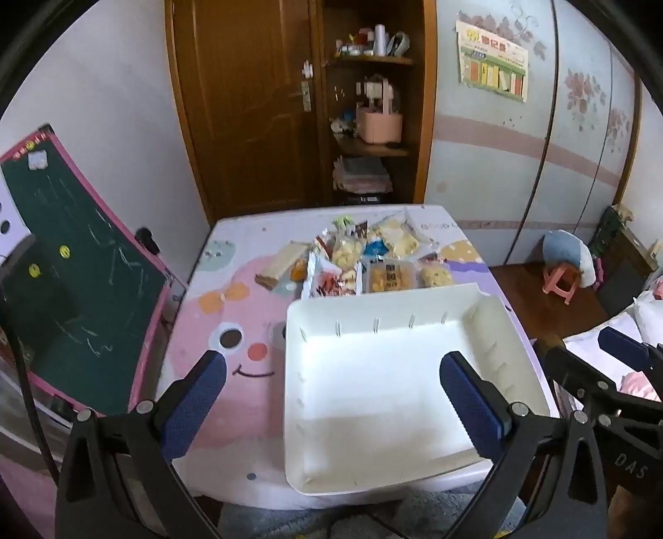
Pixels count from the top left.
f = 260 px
> The surface at (x=290, y=349) — depth, in m? Just the number.
0.310
> How far off is the surface at (x=363, y=188) from whoever took this picture, in m? Just the number.
1.238
> So how far away from us is the surface at (x=414, y=303) in this picture, in m? Just the number.
0.341
